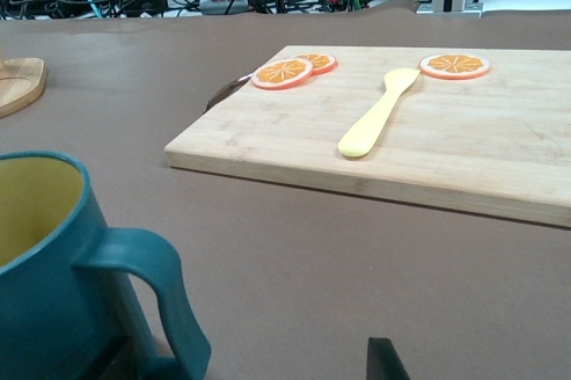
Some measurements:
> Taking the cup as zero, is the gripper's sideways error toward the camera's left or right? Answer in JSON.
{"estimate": "right"}
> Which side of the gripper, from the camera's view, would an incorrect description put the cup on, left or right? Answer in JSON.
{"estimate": "right"}
